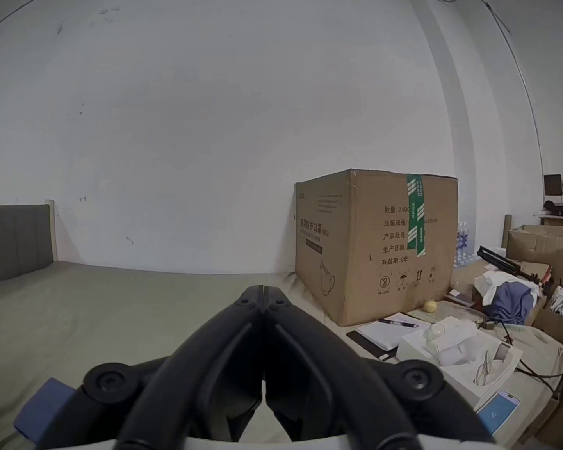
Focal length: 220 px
1. Would you say pixel [330, 347] lies more than 16 centimeters from where the camera is? Yes or no?
no
2. What's the depth to pixel [405, 305]? In cm, please. A rough figure will do. Reply in plain English.
Pixel [405, 305] sits about 71 centimeters away.
3. Find the distance between pixel [152, 165] and the camera. In cm, please. A rough figure will do. Reply in plain English.
The depth is 103 centimeters.
